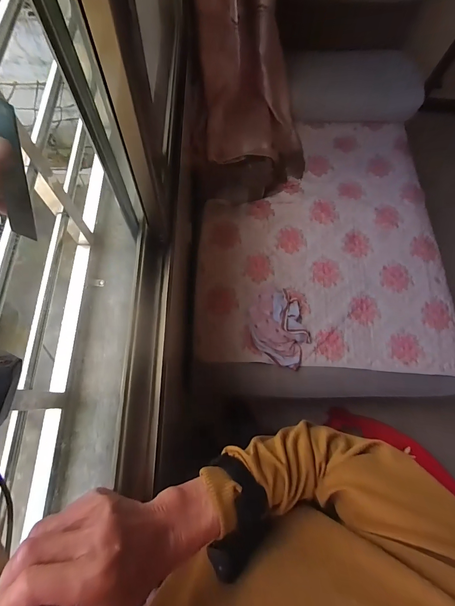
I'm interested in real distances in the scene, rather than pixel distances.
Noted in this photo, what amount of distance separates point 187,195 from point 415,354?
1.122m

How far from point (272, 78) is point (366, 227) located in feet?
2.680

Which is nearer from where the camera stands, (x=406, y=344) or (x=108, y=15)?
(x=108, y=15)

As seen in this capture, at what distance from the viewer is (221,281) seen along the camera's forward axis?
3.707 ft

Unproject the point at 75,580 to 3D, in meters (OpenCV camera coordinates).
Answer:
(-0.095, 0.174, 0.180)

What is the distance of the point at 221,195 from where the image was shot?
1.351m

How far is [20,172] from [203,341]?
912 mm

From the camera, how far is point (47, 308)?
51.0 cm

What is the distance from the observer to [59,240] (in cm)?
54.4

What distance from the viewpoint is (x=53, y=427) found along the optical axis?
21.44 inches

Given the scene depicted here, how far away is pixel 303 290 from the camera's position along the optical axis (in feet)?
3.996

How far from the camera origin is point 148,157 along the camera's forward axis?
43.7 centimetres

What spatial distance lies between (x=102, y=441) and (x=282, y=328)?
0.703 metres

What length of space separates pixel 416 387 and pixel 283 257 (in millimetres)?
709

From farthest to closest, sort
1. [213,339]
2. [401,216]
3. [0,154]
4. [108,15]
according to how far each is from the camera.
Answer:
[401,216], [213,339], [108,15], [0,154]

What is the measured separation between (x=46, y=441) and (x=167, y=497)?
15.64 inches

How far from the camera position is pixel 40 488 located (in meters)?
0.511

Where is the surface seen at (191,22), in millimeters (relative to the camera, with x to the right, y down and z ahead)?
(-123, -951, 1002)

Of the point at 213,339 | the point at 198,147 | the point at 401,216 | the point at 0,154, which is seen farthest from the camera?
the point at 401,216

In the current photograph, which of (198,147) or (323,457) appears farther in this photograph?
(198,147)

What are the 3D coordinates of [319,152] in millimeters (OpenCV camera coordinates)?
(482, -789, 1566)

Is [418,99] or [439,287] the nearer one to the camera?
[439,287]

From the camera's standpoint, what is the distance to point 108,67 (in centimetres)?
31.6
